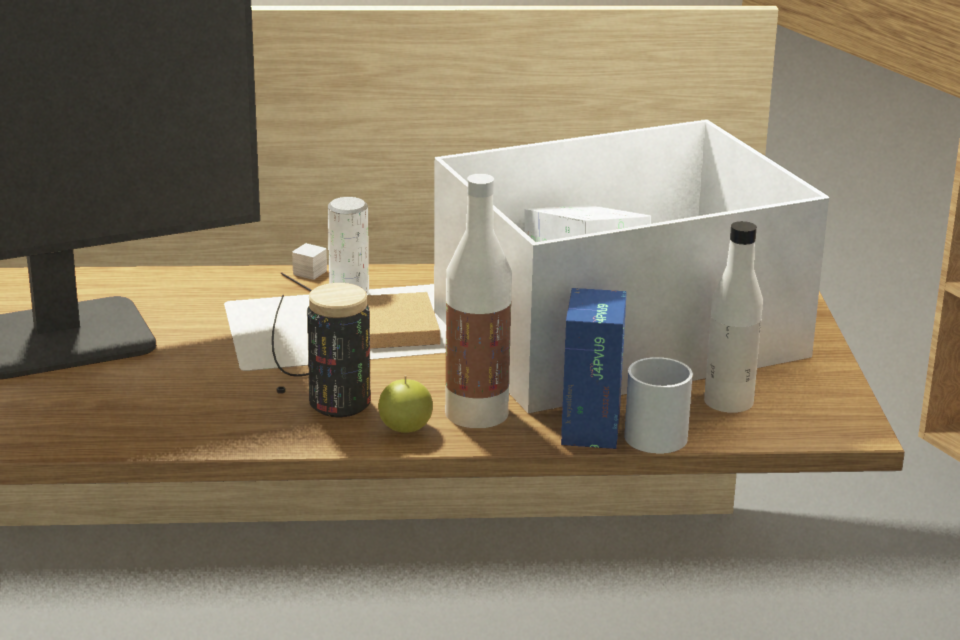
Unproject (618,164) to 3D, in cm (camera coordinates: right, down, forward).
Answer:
(18.6, -20.9, 243.1)

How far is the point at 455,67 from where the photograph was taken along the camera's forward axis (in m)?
2.80

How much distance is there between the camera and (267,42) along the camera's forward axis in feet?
9.06

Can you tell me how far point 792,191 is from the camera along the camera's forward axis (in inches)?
89.90

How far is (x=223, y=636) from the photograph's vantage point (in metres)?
2.83

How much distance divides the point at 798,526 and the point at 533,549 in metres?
0.47

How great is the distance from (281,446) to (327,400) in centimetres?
8.6

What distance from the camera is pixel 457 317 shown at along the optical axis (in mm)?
2083

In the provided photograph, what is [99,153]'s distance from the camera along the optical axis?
224.3 cm

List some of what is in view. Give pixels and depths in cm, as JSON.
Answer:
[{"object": "box", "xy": [593, 367], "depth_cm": 205.5}, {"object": "cube", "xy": [309, 261], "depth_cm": 249.7}]

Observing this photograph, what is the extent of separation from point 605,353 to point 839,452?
0.30 m

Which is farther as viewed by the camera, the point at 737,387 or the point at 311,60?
the point at 311,60

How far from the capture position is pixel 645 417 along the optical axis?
6.808 ft

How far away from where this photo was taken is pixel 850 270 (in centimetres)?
412.8

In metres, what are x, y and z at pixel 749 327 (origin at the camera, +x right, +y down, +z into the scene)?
(0.318, 0.009, 2.134)

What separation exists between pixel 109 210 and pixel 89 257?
64.3 cm

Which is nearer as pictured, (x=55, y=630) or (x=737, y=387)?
(x=737, y=387)

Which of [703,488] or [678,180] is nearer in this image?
[678,180]
